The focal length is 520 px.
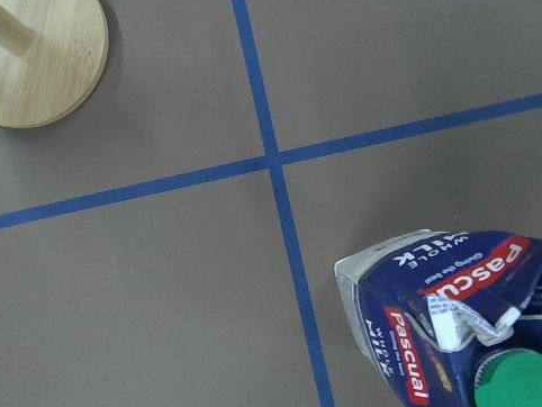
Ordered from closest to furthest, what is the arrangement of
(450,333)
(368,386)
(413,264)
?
(450,333)
(413,264)
(368,386)

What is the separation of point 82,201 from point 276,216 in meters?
0.142

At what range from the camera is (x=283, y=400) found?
372 millimetres

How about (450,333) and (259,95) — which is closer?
(450,333)

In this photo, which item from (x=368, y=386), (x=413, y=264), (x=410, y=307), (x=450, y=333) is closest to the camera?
(x=450, y=333)

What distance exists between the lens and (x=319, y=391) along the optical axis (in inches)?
14.64

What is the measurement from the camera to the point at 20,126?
0.378 m

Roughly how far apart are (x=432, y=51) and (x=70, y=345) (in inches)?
13.38

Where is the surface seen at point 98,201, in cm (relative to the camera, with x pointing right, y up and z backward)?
(-12.6, 0.1, -38.4)

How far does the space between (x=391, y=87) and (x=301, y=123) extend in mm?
70

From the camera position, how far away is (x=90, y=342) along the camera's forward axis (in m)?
0.378

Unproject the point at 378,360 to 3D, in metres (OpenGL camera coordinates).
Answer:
(0.054, -0.079, -0.262)

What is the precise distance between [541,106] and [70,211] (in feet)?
1.153

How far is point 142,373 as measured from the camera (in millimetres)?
375

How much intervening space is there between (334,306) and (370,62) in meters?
0.180

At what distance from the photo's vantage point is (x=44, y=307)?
380mm

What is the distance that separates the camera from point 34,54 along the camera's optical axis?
1.244 ft

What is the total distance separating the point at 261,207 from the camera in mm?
381

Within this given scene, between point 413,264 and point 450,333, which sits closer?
point 450,333

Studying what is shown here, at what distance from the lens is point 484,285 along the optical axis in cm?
20.8

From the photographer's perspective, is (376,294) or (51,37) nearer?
(376,294)

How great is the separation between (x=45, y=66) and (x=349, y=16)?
0.729 ft

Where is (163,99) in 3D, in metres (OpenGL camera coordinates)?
(-0.079, 0.076, -0.387)
